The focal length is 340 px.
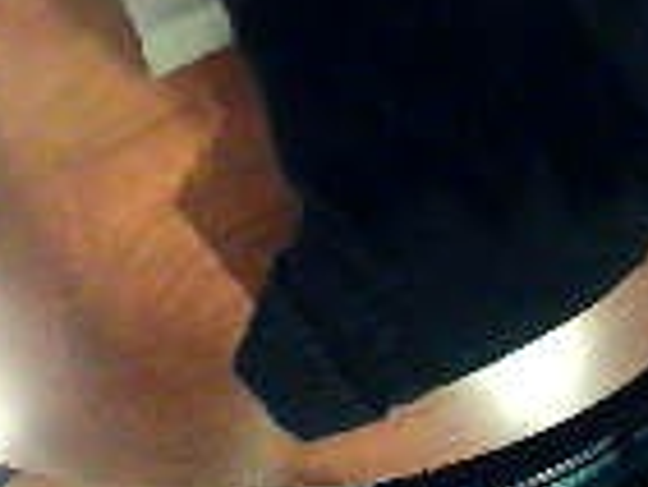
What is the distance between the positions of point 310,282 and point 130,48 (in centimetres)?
12.3

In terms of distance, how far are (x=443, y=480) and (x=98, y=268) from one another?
345 millimetres

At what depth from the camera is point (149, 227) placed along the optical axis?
0.144m

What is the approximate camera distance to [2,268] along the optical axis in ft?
0.507

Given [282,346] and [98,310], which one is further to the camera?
[98,310]

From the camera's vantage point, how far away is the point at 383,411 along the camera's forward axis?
0.337ft

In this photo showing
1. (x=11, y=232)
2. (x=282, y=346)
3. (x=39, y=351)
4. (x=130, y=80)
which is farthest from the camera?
(x=39, y=351)

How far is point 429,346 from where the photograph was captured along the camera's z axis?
3.64 inches

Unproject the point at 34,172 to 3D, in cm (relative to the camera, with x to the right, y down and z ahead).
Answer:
(-14.8, -4.0, 13.5)

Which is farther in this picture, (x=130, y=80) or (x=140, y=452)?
(x=140, y=452)

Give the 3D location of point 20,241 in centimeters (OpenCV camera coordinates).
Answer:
(-17.4, 0.0, 14.8)

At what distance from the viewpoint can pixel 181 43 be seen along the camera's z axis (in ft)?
0.326

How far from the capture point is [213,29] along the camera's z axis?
0.343 ft

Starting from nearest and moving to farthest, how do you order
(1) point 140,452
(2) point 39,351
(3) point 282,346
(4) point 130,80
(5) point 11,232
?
(3) point 282,346, (4) point 130,80, (5) point 11,232, (2) point 39,351, (1) point 140,452

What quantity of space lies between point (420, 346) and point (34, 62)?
20.3cm

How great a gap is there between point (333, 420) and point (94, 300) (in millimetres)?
142

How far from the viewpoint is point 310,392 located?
0.312 feet

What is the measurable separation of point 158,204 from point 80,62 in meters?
0.080

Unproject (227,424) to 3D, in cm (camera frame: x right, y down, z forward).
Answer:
(-4.7, 10.4, 17.9)

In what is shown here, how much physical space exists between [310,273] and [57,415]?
0.835 feet

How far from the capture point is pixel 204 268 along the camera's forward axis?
14.9 cm

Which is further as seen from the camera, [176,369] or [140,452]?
[140,452]

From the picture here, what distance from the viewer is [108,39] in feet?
0.379
